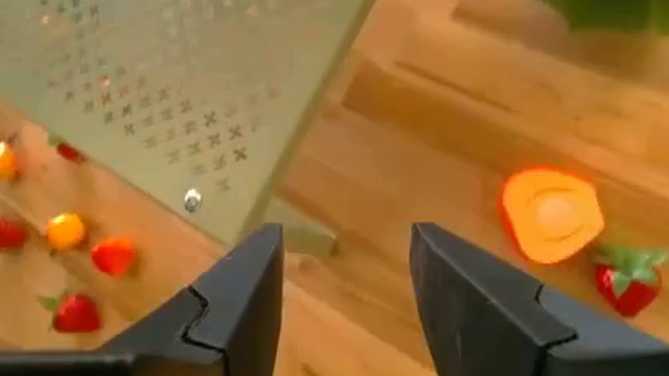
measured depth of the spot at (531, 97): 34 cm.
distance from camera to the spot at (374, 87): 37 cm.
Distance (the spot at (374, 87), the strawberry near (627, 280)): 20 cm.
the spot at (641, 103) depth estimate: 32 cm.
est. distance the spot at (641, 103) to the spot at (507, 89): 8 cm.
